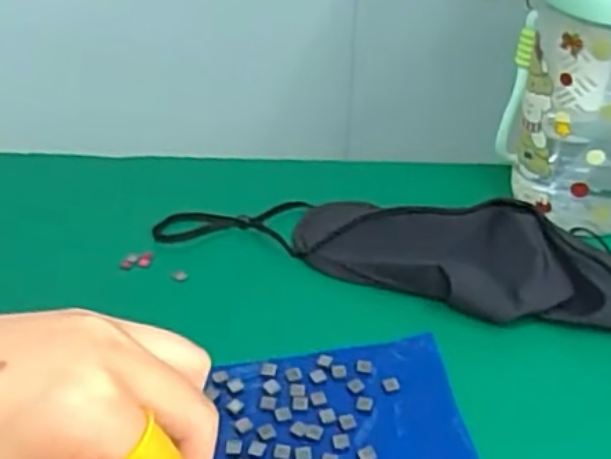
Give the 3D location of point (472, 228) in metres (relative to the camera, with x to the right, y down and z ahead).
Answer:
(0.088, -0.001, 0.410)

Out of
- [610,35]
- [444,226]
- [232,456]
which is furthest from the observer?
[444,226]

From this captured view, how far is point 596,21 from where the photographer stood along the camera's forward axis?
37.7 centimetres

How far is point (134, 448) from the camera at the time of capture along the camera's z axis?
24.2cm

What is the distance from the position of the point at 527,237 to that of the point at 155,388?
0.223m

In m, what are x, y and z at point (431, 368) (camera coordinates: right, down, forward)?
(0.057, 0.063, 0.358)

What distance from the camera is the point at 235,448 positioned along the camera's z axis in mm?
328

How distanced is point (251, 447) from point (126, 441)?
9.7 centimetres

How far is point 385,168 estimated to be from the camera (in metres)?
0.515

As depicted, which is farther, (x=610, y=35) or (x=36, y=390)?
(x=610, y=35)

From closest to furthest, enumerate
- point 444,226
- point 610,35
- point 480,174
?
point 610,35
point 444,226
point 480,174

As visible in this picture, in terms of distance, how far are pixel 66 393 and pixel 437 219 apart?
23.4cm

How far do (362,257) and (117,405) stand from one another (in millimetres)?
196

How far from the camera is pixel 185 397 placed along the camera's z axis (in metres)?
0.264

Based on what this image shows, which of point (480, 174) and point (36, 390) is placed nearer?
point (36, 390)

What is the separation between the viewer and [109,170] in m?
0.512

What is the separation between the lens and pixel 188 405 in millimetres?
264

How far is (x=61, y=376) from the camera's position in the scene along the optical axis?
23.8cm

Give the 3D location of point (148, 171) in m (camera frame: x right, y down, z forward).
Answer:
(-0.099, -0.037, 0.514)

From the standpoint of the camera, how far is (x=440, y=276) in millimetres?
394

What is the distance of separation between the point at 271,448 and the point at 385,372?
0.065 m

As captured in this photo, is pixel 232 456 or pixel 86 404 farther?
pixel 232 456

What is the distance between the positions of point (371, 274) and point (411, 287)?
2.2 centimetres
